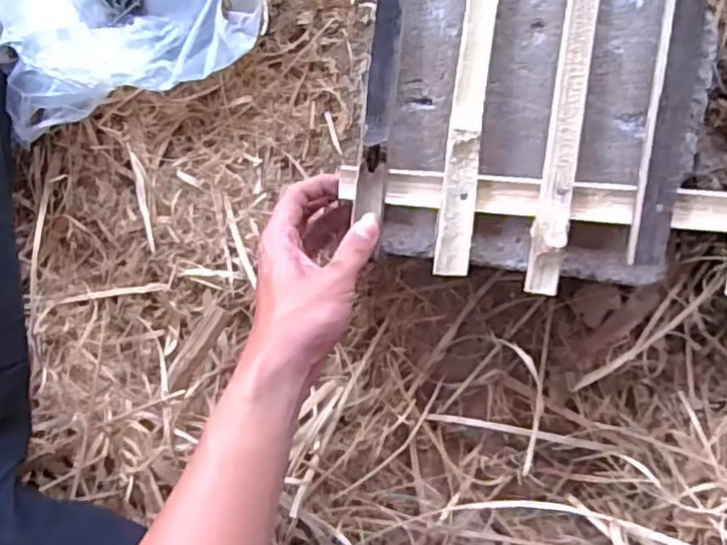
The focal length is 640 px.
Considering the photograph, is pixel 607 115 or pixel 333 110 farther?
pixel 333 110

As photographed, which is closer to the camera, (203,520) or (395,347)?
(203,520)

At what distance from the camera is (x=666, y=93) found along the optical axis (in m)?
0.426

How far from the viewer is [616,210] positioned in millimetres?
446

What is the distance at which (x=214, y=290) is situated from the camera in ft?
1.688

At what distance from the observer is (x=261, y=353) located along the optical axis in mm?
395

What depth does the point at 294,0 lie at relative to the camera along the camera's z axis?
20.32 inches

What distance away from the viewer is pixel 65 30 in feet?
1.478

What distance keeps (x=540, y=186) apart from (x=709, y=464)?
0.790 ft

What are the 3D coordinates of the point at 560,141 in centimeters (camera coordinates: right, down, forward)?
(12.0, -8.5, 43.6)

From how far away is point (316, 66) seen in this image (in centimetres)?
51.9

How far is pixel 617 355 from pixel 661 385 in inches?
1.70

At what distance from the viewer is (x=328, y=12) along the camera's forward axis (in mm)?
515

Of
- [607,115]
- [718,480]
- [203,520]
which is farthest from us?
[718,480]

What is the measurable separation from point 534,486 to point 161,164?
0.395 meters

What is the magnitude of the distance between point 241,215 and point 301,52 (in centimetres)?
14.3

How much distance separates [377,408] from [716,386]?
24.4 centimetres

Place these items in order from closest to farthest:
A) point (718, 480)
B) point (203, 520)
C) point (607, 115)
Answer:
point (203, 520), point (607, 115), point (718, 480)

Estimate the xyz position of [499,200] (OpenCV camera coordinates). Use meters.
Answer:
(0.086, -0.049, 0.450)

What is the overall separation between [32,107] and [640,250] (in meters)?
0.430

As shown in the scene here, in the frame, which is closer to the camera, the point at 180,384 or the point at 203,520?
the point at 203,520

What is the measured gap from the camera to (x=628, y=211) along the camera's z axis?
17.49 inches

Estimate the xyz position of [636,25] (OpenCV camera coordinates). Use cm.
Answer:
(16.5, -15.6, 43.2)
